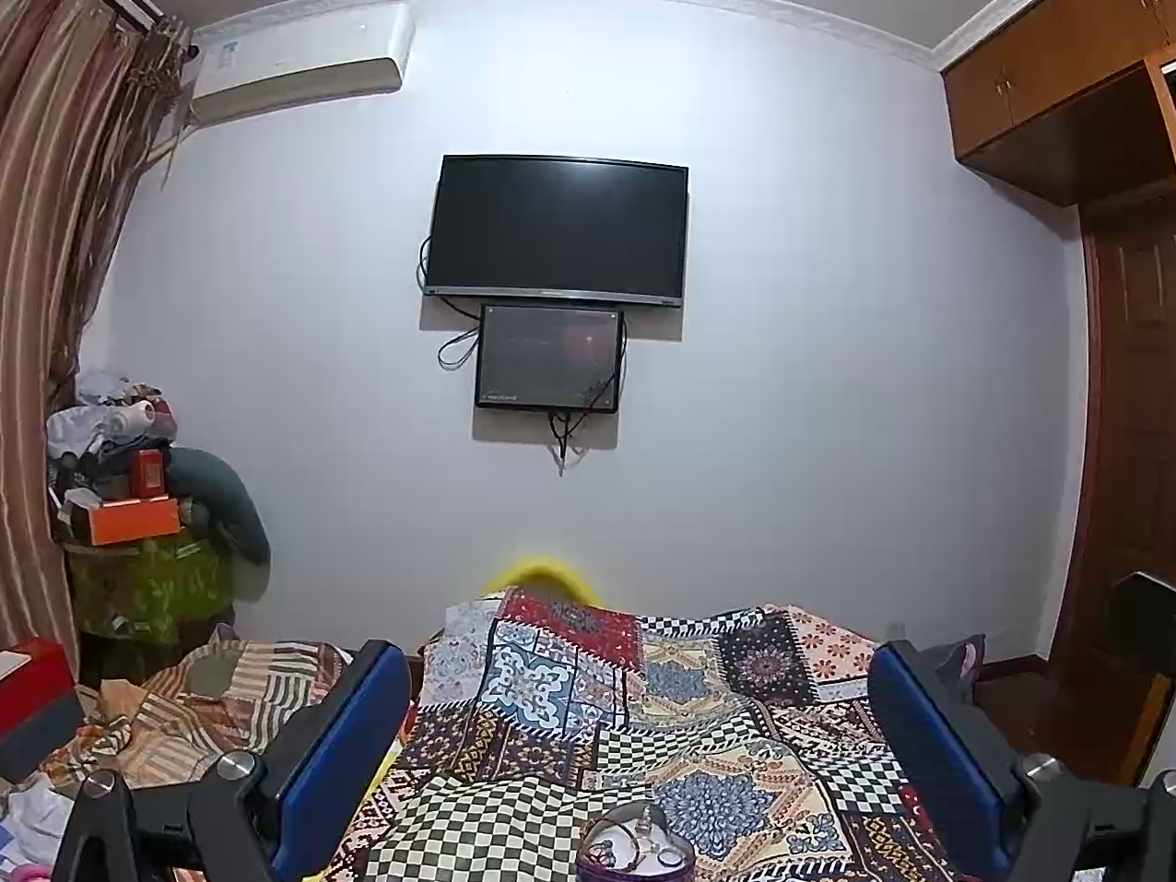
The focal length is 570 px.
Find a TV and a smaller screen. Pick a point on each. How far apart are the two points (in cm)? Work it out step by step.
TV: at (558, 230), depth ≈ 146.3 cm
Smaller screen: at (548, 358), depth ≈ 151.0 cm
Difference across the image ≈ 36.5 cm
Depth difference = 151.0 − 146.3 = 4.7 cm
Total distance = √(difference across the image² + depth difference²) = √(36.5² + 4.7²) = 36.8 cm
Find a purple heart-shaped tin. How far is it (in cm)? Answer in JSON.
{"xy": [636, 859], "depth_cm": 40.9}
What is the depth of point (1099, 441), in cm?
169.3
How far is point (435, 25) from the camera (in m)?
1.358
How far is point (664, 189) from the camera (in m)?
1.486
